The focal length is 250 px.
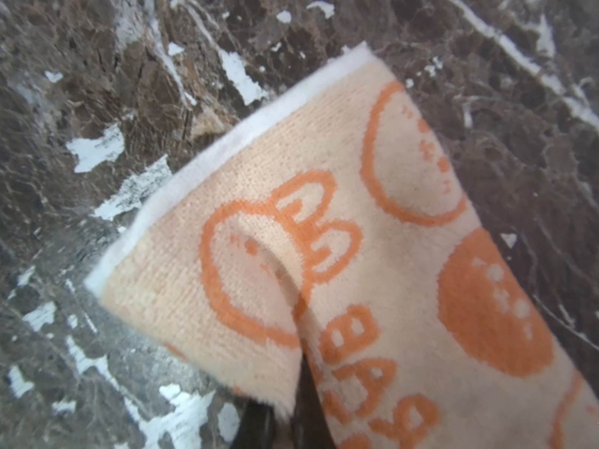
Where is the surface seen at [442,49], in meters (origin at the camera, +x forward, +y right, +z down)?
(0.123, 0.066, -0.076)

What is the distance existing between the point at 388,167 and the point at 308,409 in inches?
3.08

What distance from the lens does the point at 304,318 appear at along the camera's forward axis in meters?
0.092

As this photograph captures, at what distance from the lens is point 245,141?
0.294ft

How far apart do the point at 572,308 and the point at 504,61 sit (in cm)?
10.9

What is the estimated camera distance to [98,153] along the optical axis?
0.100 meters

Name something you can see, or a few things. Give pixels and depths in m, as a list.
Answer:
- towel (371, 253): 0.096 m

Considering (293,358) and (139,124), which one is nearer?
(293,358)

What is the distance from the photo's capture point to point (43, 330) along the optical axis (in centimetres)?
9.2

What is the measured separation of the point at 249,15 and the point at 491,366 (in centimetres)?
16.5

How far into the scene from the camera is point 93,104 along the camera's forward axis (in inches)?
3.97

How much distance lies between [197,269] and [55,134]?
9.0 centimetres

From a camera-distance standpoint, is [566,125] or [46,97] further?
[566,125]

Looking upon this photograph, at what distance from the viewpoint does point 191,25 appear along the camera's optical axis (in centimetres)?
10.9

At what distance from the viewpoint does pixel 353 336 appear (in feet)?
0.309

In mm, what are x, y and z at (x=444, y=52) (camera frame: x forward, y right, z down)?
(123, 67, -75)

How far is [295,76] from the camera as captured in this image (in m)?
0.113

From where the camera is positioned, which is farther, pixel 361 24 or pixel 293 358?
pixel 361 24
